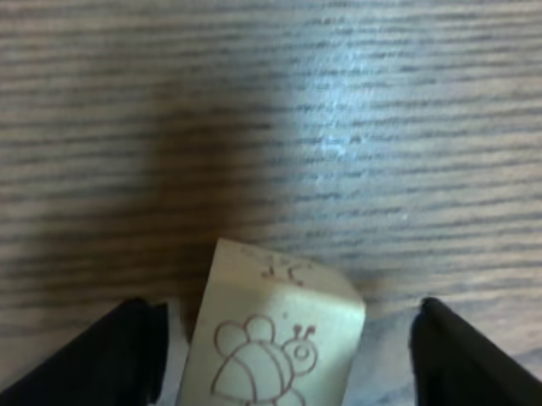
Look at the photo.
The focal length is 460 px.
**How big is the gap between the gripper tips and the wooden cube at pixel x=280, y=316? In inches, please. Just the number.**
0.5

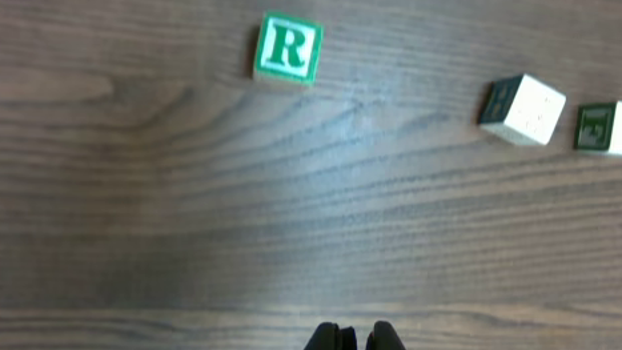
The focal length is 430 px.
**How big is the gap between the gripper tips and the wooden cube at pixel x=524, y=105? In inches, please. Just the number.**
7.6

